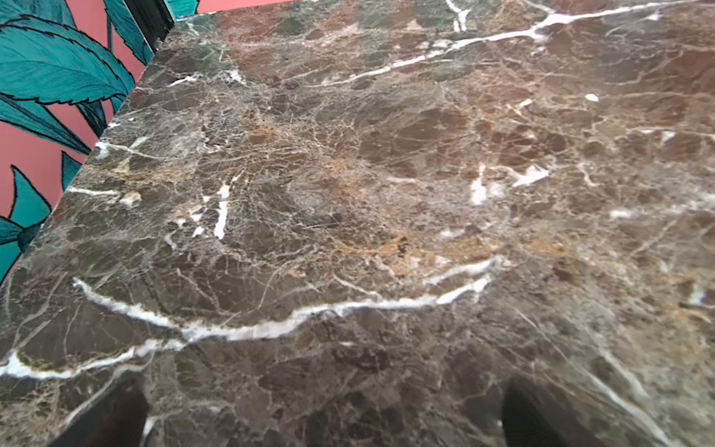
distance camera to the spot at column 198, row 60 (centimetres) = 31.7
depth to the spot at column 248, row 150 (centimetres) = 24.4
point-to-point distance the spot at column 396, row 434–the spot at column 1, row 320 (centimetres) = 21.9
